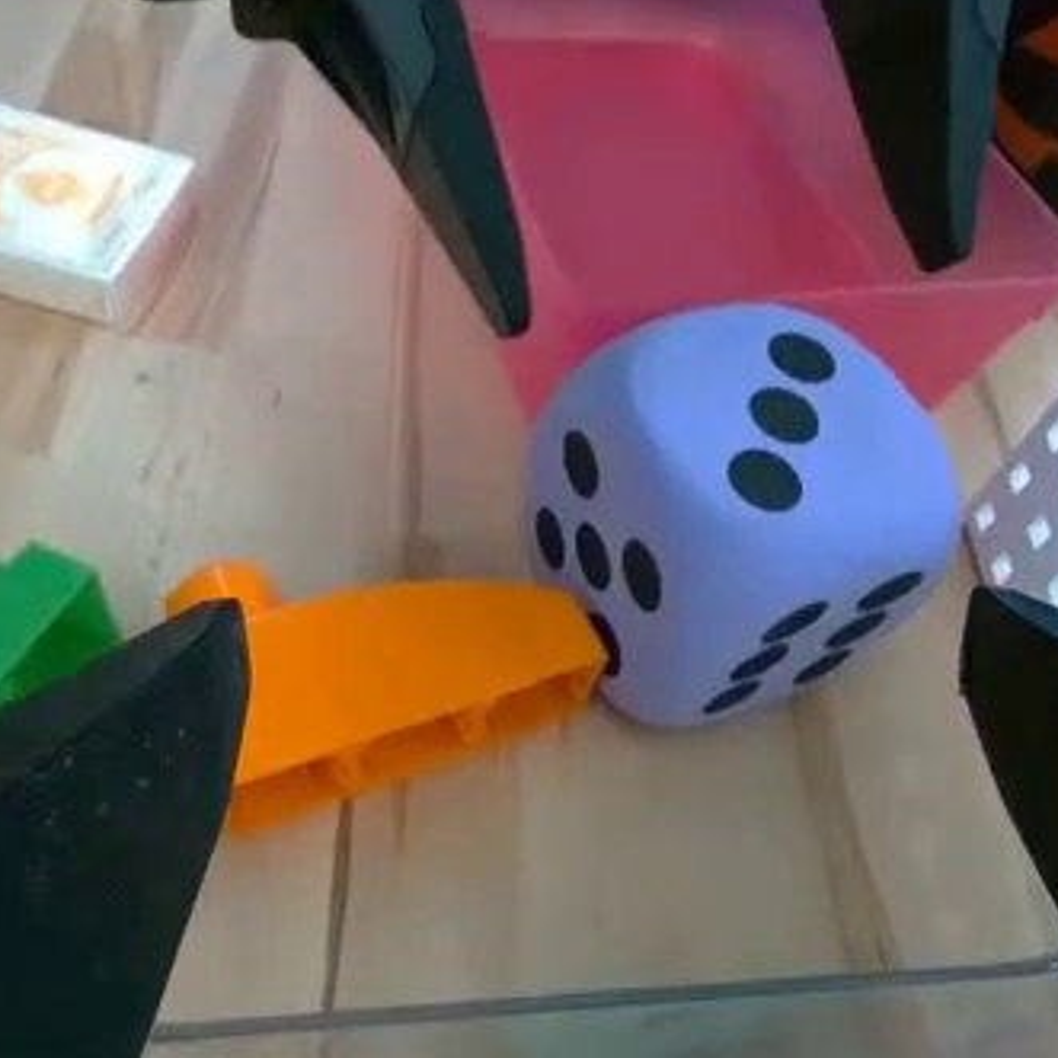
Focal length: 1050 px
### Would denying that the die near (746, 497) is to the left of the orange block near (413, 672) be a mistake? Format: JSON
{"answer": "no"}

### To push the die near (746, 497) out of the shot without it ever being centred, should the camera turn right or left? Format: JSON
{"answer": "left"}

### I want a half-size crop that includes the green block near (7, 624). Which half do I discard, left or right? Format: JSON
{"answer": "right"}

